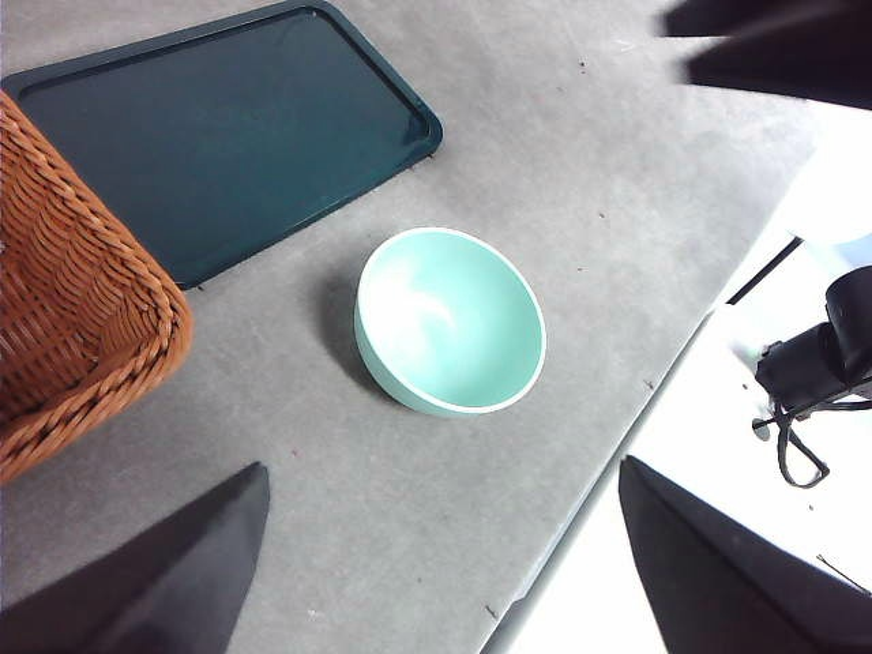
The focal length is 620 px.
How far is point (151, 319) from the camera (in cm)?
28.3
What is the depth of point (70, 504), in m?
0.287
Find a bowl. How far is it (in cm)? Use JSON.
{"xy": [450, 319], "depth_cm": 42.9}
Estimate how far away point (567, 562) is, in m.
0.384
